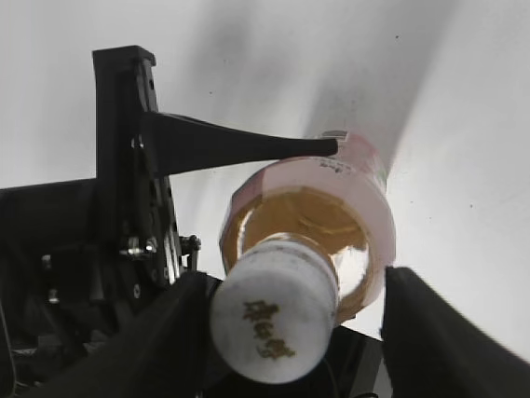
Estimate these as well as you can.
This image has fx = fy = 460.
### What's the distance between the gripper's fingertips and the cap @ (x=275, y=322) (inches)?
0.8 inches

